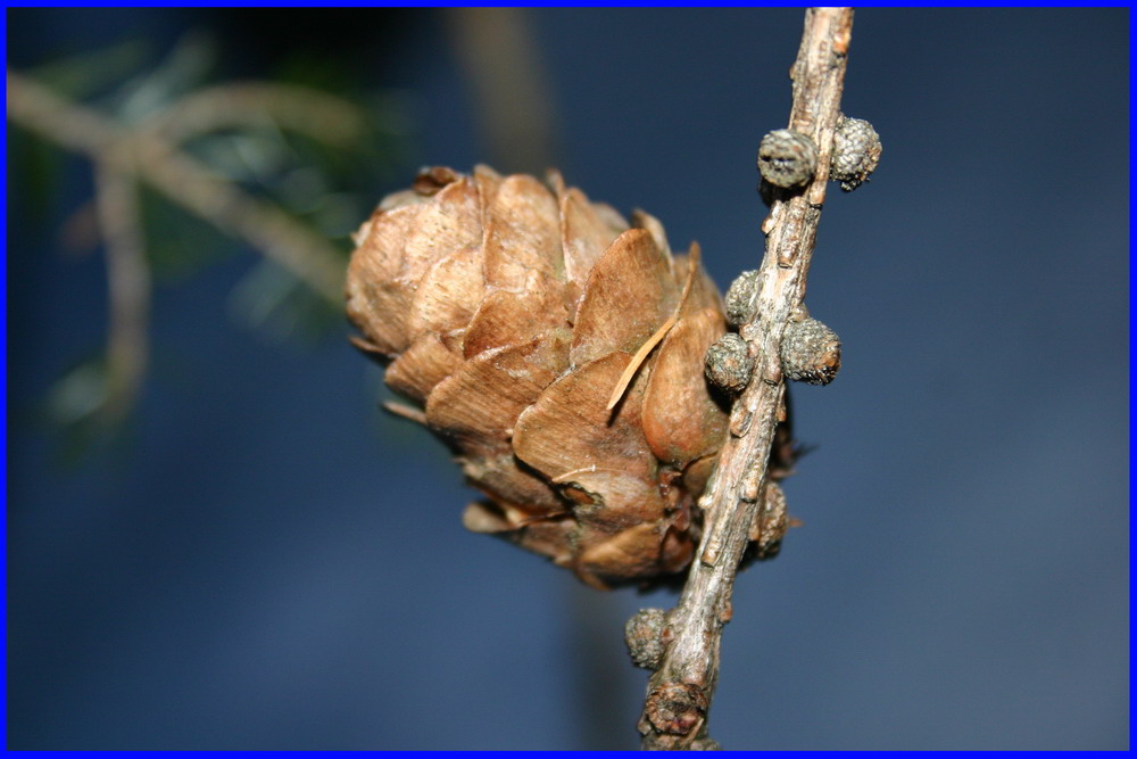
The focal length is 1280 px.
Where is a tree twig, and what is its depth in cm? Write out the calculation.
Pixel: (753, 406)
Endpoints: (673, 748), (844, 8)
Size in pixels = √((844 - 673)² + (748 - 8)²) = 760 px
True size ≈ 4.2 cm
Depth = focal length × true size / size in pixels = 1280 × 4.2 / 760 = 7.1 cm
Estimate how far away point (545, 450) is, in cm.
7.3
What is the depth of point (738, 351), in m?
0.070
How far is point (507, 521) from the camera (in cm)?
8.0
